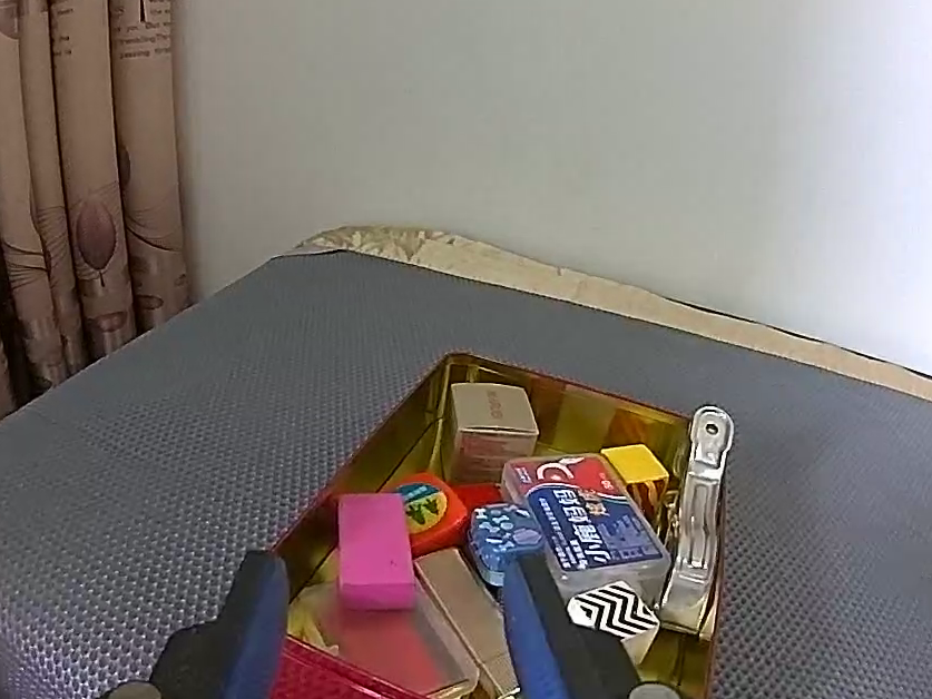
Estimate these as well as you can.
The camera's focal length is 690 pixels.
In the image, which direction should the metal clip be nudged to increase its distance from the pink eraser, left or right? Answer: Right
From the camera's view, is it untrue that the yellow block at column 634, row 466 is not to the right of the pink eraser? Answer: Yes
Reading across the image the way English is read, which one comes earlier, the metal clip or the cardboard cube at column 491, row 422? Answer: The cardboard cube
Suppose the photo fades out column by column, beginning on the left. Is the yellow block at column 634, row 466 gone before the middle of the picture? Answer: No
